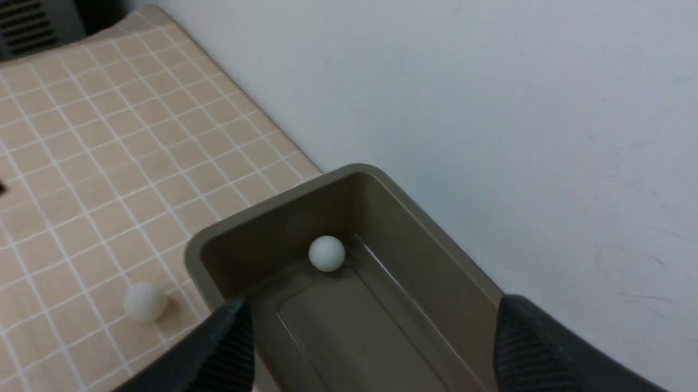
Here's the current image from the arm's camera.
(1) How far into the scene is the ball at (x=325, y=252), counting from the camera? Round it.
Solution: 53 centimeters.
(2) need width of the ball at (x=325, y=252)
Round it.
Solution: 4 centimeters.
